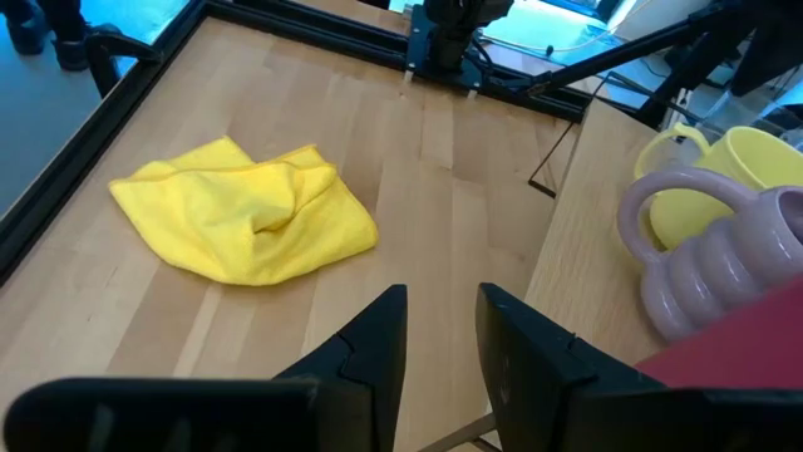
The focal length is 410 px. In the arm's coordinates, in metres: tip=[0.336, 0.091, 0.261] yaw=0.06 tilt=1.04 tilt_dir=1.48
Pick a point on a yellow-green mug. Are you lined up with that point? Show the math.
Yellow-green mug: pixel (757, 158)
Spot straight below the gripper: below the picture
Error right in the picture ≈ 0.288 m
Error up in the picture ≈ 0.189 m
Picture right, in the arm's axes = (cos(yaw), sin(yaw)) = (cos(0.06), sin(0.06)) = (0.998, 0.060)
Picture up, in the arm's axes = (-sin(yaw), cos(yaw)) = (-0.060, 0.998)
Move = error right × picture right + error up × picture up = 0.288 × (0.998, 0.060) + 0.189 × (-0.060, 0.998) = (0.276, 0.206) m
Goal = tip + move = (0.336, 0.091) + (0.276, 0.206) = (0.612, 0.297) m
Distance to move = √(0.276² + 0.206²) = 0.344 m
Lined up (within 0.02 m)? 0.344 ≥ 0.02, so no
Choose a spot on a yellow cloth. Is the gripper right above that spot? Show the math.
Yellow cloth: pixel (249, 221)
Spot straight below the gripper: below the picture
Error right in the picture ≈ -0.098 m
Error up in the picture ≈ 0.170 m
Picture right, in the arm's axes = (cos(yaw), sin(yaw)) = (cos(0.06), sin(0.06)) = (0.998, 0.060)
Picture up, in the arm's axes = (-sin(yaw), cos(yaw)) = (-0.060, 0.998)
Move = error right × picture right + error up × picture up = -0.098 × (0.998, 0.060) + 0.170 × (-0.060, 0.998) = (-0.108, 0.164) m
Goal = tip + move = (0.336, 0.091) + (-0.108, 0.164) = (0.228, 0.255) m
Distance to move = √((-0.108)² + 0.164²) = 0.196 m
Lined up (within 0.02 m)? 0.196 ≥ 0.02, so no
